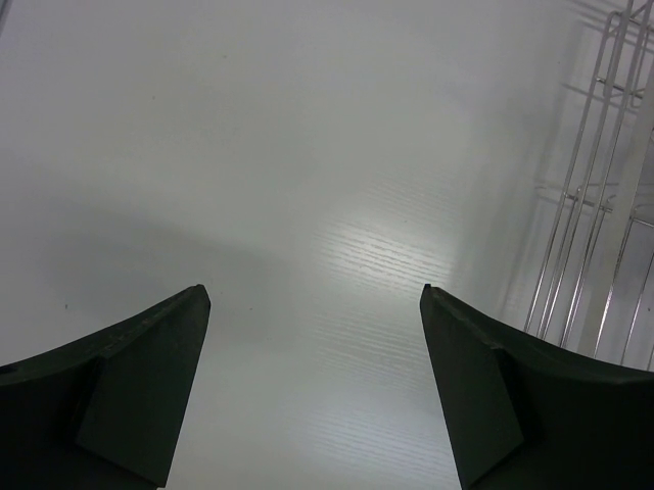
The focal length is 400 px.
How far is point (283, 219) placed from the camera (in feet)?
1.076

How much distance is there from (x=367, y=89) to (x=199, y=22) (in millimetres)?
146

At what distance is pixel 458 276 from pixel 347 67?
203 millimetres

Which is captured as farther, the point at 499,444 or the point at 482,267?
the point at 482,267

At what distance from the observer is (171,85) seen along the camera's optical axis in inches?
12.48

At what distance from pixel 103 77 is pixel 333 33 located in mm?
188

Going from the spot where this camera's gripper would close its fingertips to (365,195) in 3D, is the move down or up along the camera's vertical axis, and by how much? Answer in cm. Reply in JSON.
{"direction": "up", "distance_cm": 6.0}

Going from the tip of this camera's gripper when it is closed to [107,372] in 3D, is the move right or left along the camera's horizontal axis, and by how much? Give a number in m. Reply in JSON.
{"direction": "left", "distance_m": 0.040}

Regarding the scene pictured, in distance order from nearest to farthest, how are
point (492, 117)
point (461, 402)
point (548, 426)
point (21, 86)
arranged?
point (548, 426)
point (461, 402)
point (21, 86)
point (492, 117)

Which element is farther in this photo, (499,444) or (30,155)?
(30,155)

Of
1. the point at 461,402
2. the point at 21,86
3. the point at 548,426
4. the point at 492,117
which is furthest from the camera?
the point at 492,117

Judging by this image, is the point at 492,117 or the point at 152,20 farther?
the point at 492,117

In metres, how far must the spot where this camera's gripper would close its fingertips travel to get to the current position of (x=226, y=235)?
0.192

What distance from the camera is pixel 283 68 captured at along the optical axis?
33.0 centimetres

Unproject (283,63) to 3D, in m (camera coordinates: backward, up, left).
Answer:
(-0.330, 0.151, 0.039)

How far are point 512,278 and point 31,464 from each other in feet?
1.194

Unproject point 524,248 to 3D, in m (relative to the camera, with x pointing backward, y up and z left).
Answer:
(-0.362, -0.003, -0.176)

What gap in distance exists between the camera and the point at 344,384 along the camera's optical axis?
33.4cm

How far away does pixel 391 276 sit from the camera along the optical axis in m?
0.343

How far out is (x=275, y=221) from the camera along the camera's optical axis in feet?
1.074

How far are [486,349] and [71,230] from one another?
1.054 feet

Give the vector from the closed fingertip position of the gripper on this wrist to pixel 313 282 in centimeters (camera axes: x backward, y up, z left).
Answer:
(-18.4, -1.2, 0.8)

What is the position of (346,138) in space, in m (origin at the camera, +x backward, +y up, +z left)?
(-0.334, 0.089, -0.013)

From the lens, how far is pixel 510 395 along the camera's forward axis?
7.7cm

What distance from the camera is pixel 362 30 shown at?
1.116 feet

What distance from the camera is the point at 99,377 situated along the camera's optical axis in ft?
0.265

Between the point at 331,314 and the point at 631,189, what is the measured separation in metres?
0.230
